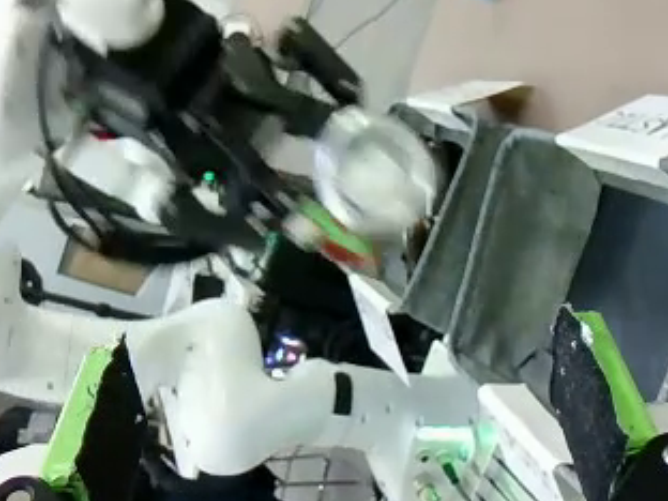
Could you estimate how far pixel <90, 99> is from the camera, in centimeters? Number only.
40.6
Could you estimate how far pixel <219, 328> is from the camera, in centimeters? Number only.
94.5
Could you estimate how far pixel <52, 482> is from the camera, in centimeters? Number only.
10.6
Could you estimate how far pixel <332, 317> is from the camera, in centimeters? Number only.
224.2
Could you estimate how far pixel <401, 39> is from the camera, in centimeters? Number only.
245.4
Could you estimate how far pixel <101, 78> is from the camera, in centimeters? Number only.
39.0
